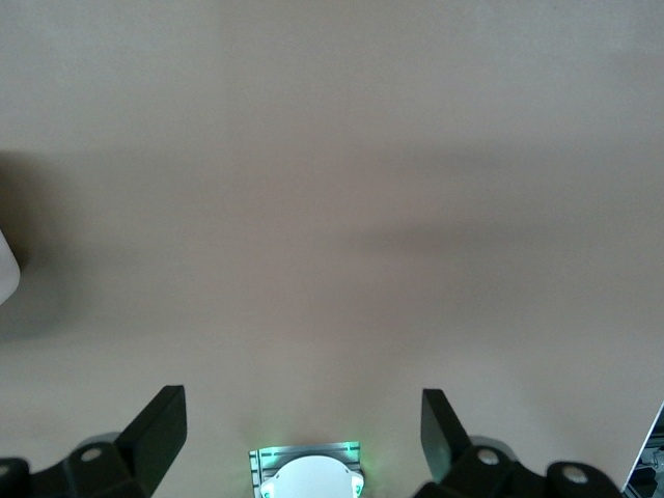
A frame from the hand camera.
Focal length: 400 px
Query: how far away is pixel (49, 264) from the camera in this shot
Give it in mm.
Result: about 527 mm
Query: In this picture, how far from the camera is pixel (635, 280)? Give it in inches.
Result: about 24.8 in
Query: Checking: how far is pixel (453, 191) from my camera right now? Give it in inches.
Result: about 21.3 in
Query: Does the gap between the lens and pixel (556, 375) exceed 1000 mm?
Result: no
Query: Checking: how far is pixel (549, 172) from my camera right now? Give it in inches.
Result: about 21.4 in
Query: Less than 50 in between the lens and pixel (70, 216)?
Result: yes
